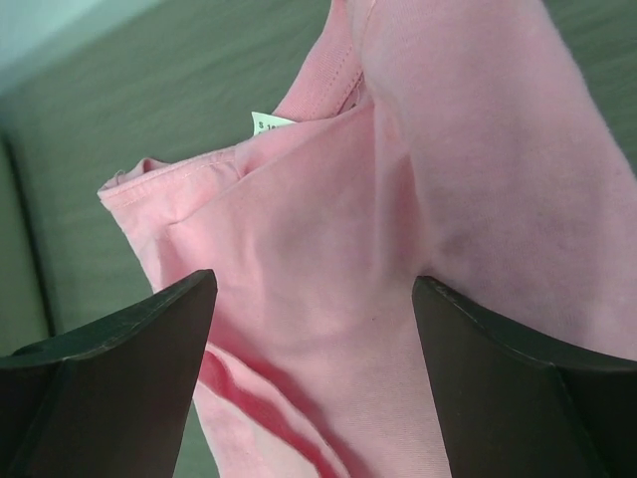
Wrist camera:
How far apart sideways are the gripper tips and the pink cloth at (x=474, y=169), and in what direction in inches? Maybe 2.1 inches right.
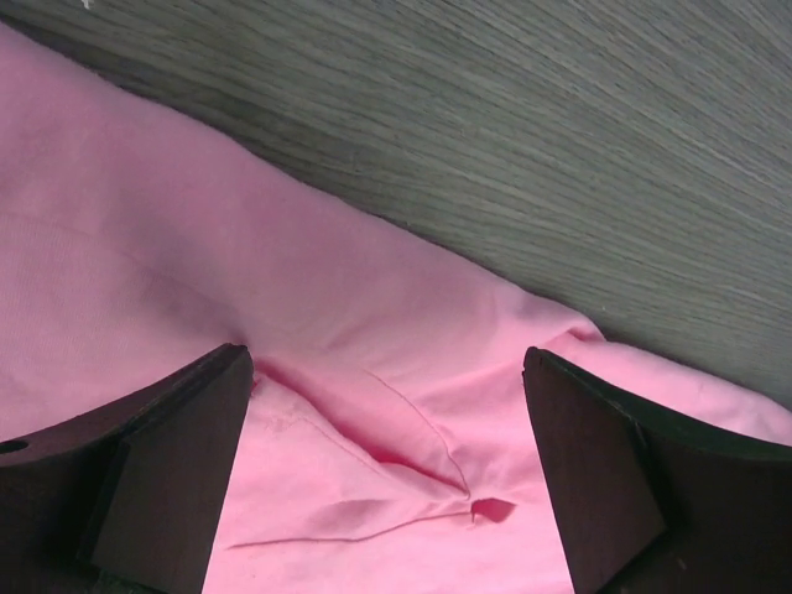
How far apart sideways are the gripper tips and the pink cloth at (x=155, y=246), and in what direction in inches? Maybe 2.4 inches left.
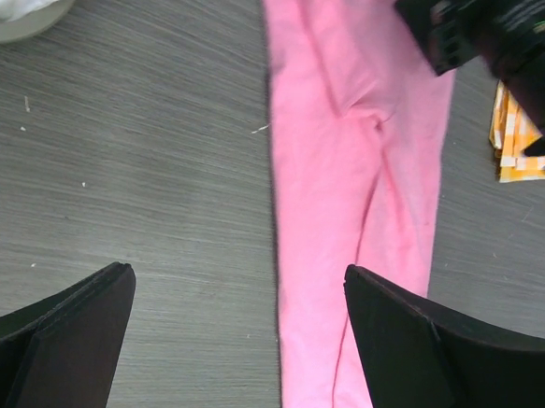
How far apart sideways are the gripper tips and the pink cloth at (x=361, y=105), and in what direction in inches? Maybe 4.6 inches right.
